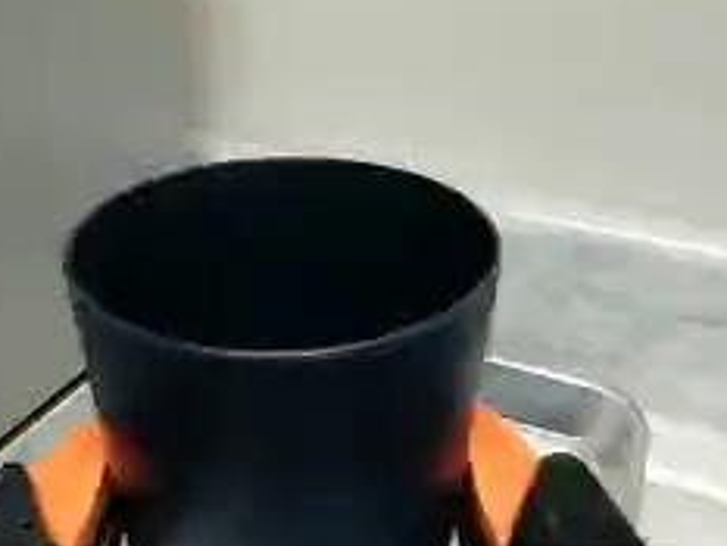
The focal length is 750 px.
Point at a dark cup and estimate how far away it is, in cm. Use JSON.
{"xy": [285, 310], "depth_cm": 19.1}
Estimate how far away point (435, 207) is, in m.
0.166
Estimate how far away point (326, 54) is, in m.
0.394
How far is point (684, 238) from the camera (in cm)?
33.5
